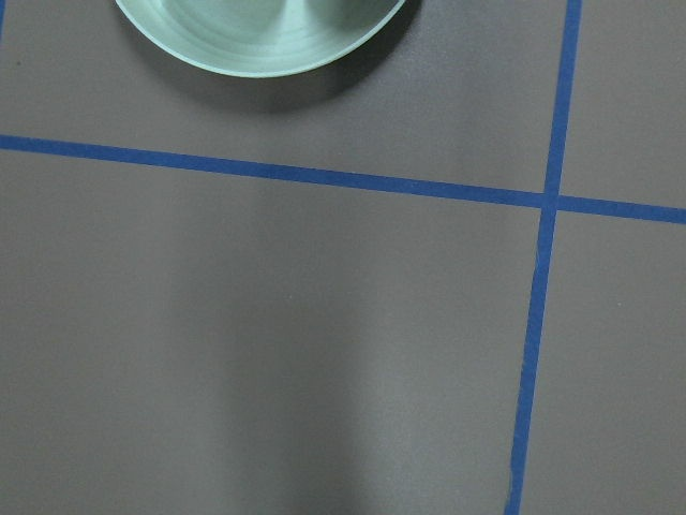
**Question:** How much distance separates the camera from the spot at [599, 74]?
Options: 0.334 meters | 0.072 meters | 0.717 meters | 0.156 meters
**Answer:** 0.334 meters

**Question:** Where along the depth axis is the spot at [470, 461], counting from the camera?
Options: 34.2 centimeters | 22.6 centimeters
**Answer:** 34.2 centimeters

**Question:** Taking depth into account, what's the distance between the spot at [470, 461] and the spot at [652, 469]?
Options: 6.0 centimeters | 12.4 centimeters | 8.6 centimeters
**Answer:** 12.4 centimeters

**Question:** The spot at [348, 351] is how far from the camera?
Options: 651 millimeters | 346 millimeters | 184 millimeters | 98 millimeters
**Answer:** 346 millimeters

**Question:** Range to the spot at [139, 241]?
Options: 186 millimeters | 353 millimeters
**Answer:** 353 millimeters

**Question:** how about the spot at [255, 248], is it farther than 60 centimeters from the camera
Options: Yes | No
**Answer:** No

